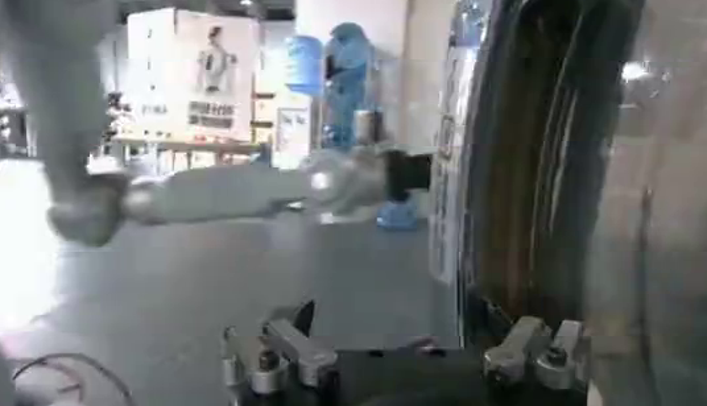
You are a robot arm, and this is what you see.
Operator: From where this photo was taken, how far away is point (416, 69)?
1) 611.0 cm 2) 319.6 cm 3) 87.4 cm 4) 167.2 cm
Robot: 2
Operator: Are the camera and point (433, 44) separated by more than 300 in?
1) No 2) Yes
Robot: 1
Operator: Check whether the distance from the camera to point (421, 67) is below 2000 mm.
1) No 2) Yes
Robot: 1
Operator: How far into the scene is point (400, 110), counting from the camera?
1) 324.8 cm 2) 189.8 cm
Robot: 1
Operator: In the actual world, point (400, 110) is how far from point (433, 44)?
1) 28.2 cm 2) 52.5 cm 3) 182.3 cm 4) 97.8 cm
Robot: 2
